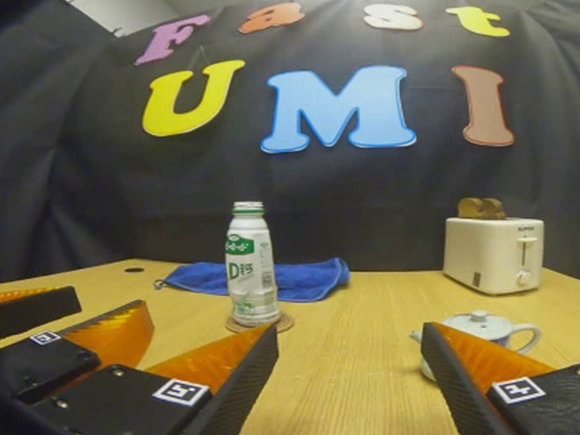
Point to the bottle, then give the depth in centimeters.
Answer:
(251, 264), 33.0 centimeters

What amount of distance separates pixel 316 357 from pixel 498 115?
0.734 m

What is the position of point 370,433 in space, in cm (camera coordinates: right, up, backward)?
(4.8, -16.8, -12.9)

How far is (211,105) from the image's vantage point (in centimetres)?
68.7

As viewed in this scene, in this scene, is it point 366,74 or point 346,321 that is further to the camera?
point 366,74

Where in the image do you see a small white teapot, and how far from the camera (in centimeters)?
[479,329], 16.7 centimeters

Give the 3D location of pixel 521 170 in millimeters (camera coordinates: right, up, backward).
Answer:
(570, 151, -513)

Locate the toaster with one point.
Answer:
(493, 254)

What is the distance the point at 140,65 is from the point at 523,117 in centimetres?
118.7

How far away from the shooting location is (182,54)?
2.353ft

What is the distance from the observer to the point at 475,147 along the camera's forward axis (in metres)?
0.542

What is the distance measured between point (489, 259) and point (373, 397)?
350 mm

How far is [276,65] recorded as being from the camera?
64.9 cm

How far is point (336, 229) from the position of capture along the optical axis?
2.061 feet

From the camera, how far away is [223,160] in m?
0.681

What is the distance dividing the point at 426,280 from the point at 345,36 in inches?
29.52

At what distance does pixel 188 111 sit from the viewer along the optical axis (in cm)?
70.2

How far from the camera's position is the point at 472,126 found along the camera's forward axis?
54.0 centimetres

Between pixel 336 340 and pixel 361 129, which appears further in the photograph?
pixel 361 129

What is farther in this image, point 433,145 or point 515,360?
point 433,145
